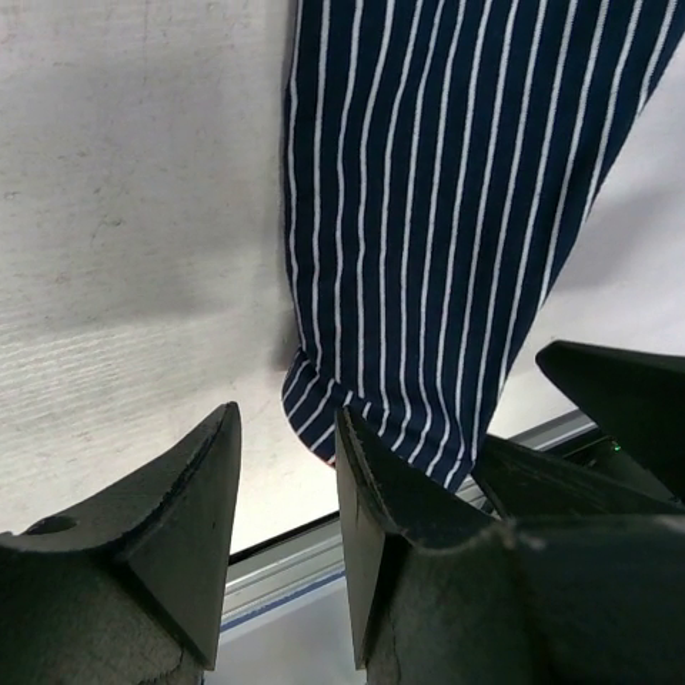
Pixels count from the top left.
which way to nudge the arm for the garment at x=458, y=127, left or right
right
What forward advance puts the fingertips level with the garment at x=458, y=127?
approx. 2.2 in
